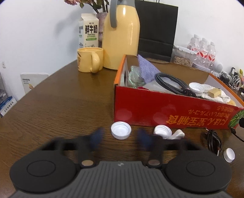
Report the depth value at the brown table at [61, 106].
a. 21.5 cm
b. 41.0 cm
a. 21.5 cm

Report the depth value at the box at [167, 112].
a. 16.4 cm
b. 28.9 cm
a. 16.4 cm

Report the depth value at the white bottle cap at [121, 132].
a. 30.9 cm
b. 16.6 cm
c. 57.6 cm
b. 16.6 cm

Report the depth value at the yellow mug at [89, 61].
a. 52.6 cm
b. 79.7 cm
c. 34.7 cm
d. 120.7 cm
c. 34.7 cm

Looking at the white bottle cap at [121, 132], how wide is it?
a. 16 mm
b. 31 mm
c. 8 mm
b. 31 mm

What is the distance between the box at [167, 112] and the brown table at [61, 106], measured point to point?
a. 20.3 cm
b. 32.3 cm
a. 20.3 cm

